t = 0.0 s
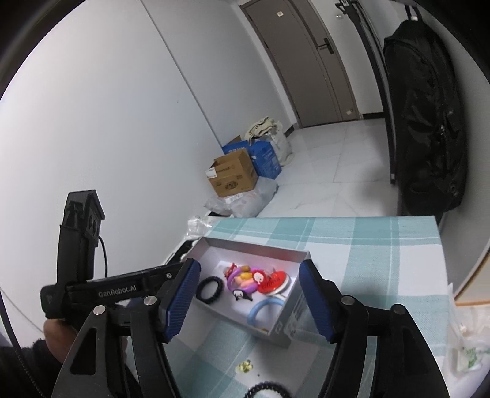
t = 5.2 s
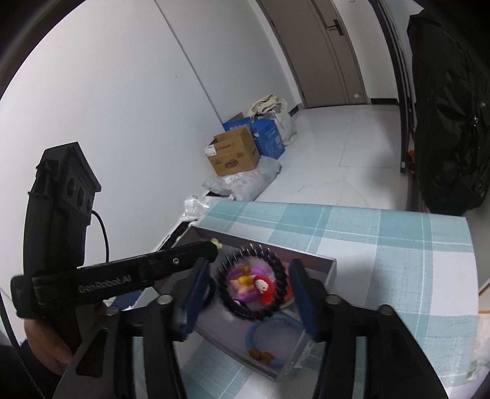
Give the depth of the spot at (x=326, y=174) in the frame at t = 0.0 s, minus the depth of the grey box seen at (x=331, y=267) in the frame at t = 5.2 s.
1077 millimeters
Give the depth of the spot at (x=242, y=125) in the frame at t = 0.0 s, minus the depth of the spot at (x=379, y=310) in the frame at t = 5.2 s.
1487 millimeters
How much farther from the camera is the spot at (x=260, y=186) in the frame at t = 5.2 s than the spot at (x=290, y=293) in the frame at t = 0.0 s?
913 millimeters
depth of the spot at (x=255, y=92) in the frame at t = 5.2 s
about 1468 millimeters
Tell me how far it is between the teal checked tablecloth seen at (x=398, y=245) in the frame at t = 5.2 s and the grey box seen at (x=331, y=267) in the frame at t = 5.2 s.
about 114 millimeters
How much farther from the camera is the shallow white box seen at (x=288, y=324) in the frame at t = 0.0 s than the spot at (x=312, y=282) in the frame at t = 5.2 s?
69 millimeters
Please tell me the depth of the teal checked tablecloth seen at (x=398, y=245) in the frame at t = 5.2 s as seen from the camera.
about 162 millimeters
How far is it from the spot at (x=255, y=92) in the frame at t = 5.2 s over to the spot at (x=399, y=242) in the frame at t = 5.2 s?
about 1725 millimeters
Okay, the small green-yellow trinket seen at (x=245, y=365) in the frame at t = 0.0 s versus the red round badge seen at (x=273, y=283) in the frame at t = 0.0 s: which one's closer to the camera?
the small green-yellow trinket
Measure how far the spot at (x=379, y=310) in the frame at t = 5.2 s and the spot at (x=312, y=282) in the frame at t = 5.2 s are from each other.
about 39 millimeters
